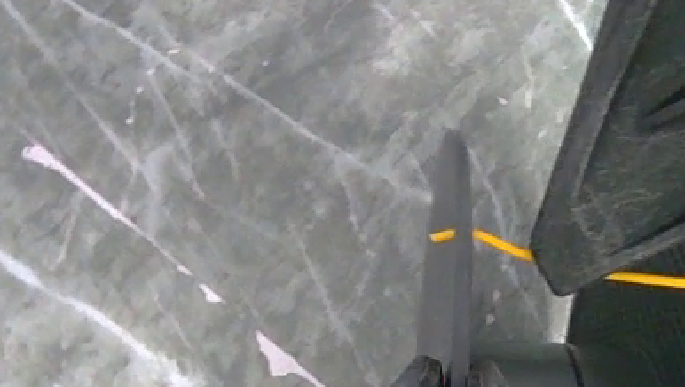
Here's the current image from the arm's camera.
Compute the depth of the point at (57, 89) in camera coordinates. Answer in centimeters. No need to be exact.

About 33 cm.

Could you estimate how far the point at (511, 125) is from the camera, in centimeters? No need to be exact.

About 34 cm.

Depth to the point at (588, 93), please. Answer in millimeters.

About 140 mm.

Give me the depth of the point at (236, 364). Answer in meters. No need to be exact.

About 0.32 m.

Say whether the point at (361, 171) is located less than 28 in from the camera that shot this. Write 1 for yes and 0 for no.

1

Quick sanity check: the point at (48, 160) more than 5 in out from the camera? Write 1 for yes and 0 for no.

1

